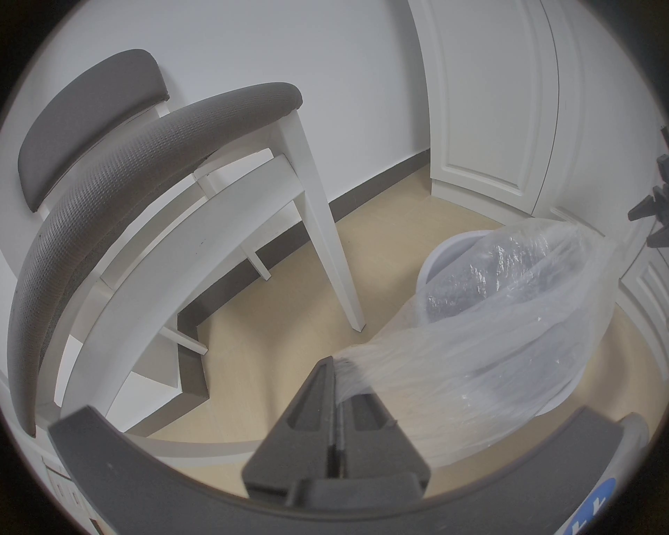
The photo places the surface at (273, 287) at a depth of 57.1 centimeters.
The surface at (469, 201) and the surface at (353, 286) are 61.7 centimeters apart.
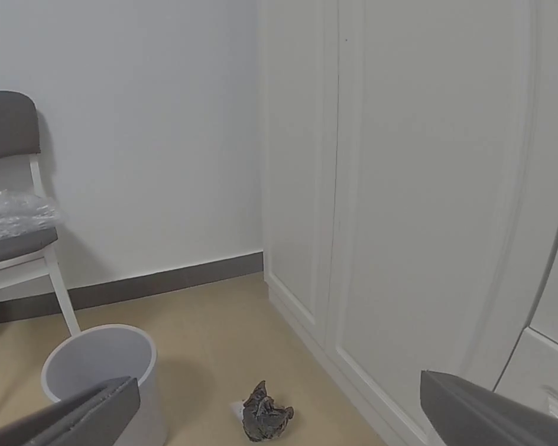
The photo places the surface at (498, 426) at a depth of 5.3 centimeters.
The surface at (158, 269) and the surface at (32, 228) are 59.3 centimeters apart.
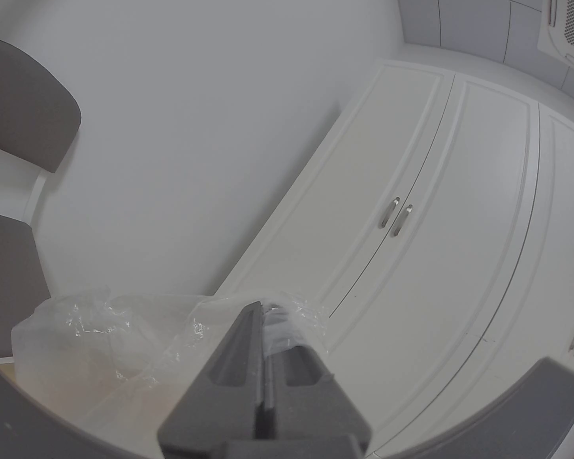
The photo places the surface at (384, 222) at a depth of 60.5 centimeters.
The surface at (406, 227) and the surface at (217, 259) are 86.6 centimeters apart.
